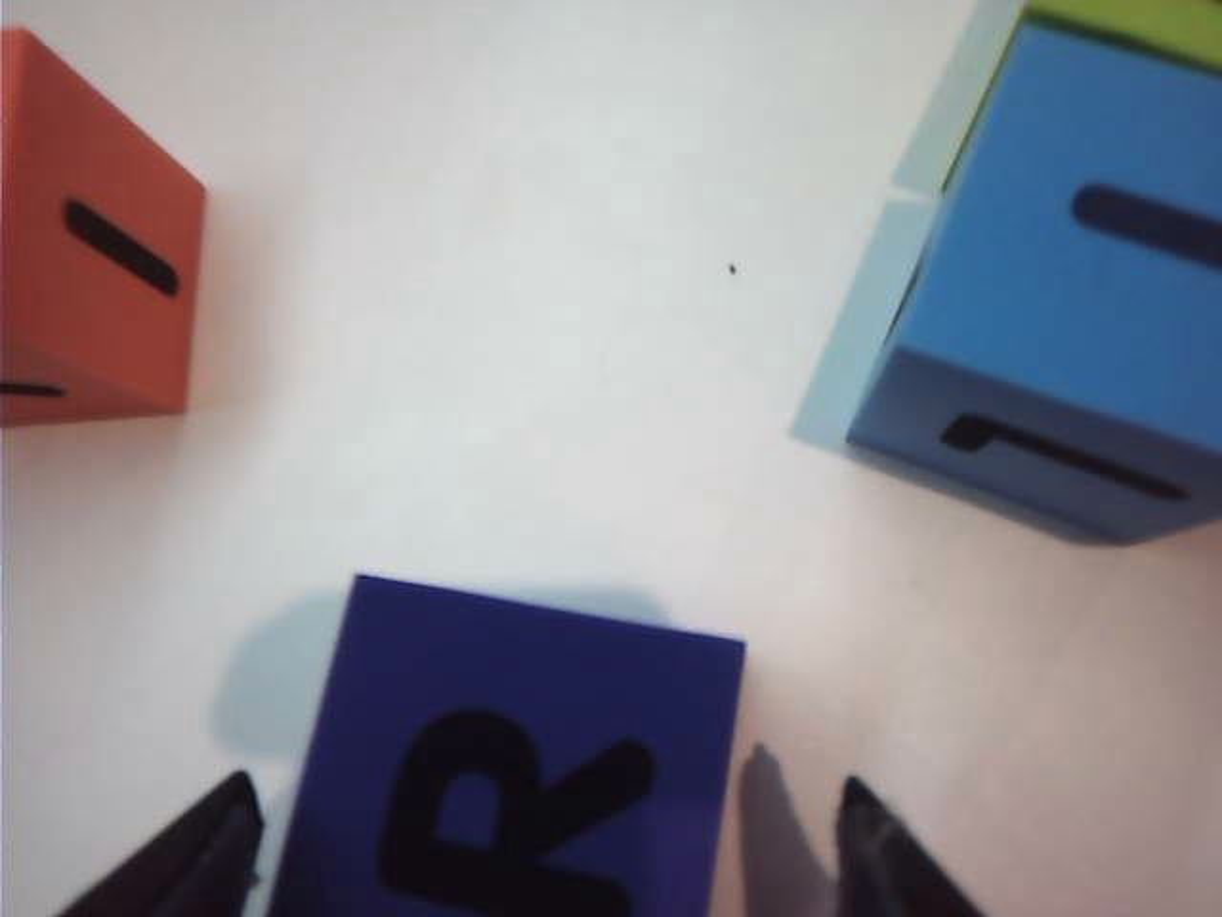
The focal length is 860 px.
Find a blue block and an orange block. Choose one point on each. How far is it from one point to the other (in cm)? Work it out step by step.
Blue block: pixel (1051, 367), depth ≈ 10.9 cm
Orange block: pixel (104, 214), depth ≈ 15.3 cm
Difference in the image plane ≈ 14.8 cm
Depth difference = 15.3 − 10.9 = 4.4 cm
Distance = √(difference in the image plane² + depth difference²) = √(14.8² + 4.4²) = 15.4 cm
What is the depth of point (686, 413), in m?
0.163
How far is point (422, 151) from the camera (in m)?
0.183
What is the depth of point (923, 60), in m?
0.175
